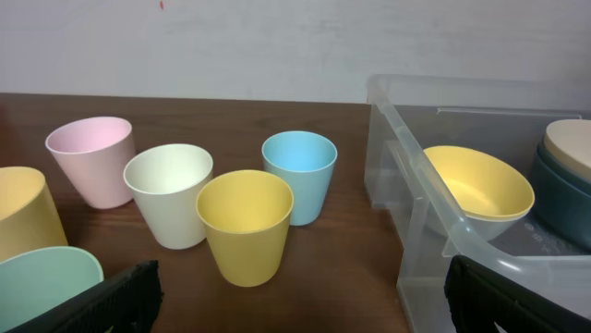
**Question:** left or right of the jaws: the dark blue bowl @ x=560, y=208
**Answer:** right

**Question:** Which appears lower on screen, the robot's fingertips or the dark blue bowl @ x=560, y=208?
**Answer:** the robot's fingertips

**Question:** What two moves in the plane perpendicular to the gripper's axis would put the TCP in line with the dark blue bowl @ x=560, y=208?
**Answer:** right 27.4 centimeters and down 10.2 centimeters

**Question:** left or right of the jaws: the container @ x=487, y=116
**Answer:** right

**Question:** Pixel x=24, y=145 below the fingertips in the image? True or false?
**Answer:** false

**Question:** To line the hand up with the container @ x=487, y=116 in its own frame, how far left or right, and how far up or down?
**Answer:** right 23.3 centimeters and down 3.2 centimeters

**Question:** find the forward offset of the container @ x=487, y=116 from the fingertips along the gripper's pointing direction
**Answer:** 28.6 centimeters

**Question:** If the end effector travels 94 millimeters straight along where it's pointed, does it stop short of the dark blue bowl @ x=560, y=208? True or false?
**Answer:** true

